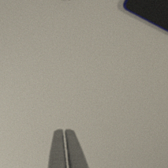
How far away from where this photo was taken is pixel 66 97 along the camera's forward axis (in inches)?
13.45

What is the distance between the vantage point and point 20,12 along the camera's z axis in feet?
0.804

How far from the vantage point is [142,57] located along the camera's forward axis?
12.67 inches

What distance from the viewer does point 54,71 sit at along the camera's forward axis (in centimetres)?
30.9

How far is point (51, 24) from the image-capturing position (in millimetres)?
264

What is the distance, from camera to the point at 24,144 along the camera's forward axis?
39.1 centimetres
